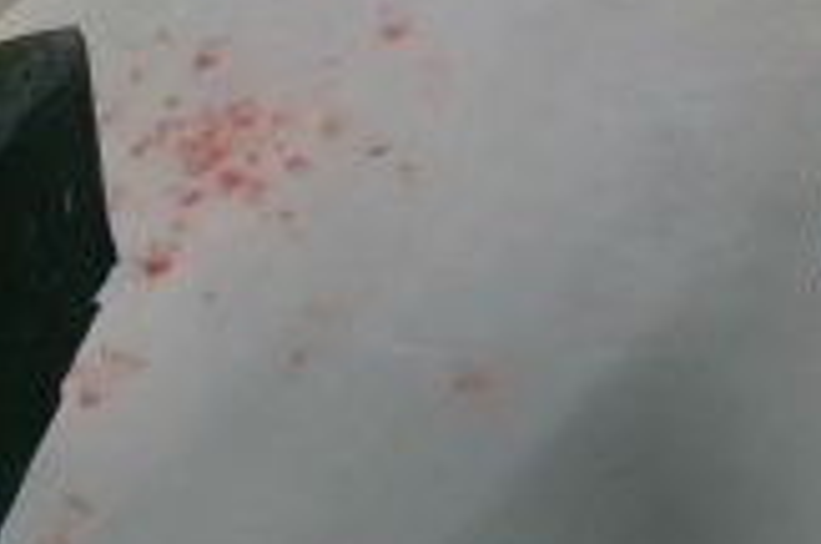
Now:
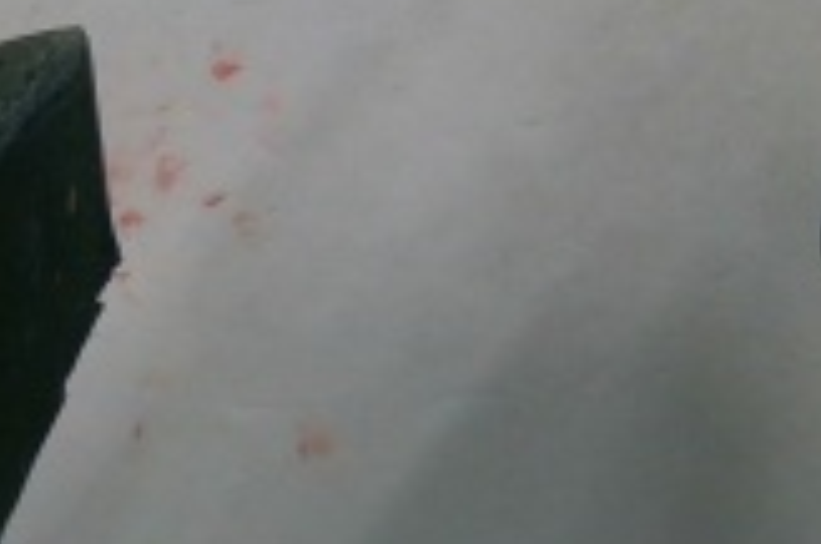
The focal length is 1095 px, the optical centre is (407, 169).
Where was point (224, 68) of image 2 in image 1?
[392, 29]
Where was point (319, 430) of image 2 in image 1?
[475, 367]
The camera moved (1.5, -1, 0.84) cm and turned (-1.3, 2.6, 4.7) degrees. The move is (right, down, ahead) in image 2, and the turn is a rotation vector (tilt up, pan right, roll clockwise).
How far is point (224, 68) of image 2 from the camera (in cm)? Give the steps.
In image 1: (392, 29)
Lens distortion: small
Without the rotation = (392, 29) rotated by (1.3, -2.6, -4.7) degrees = (330, 7)
Shift in x = 330 - 224 = 106 px
Pixels from centre = 330 - 407 = -77 px
Depth = (focal length * move right - pixels from centre * move ahead) / shift = (1095 * 1.5 - (-77) * 0.84) / 106 = (1642.5 - (-64.68)) / 106 = 1707.18 / 106 = 16.1 cm
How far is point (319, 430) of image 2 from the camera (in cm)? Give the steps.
In image 1: (475, 367)
Lens distortion: small
Without the rotation = (475, 367) rotated by (1.3, -2.6, -4.7) degrees = (440, 337)
Shift in x = 440 - 319 = 121 px
Pixels from centre = 440 - 407 = 33 px
Depth = (focal length * move right - pixels from centre * move ahead) / shift = (1095 * 1.5 - 33 * 0.84) / 121 = (1642.5 - 27.72) / 121 = 1614.78 / 121 = 13.3 cm
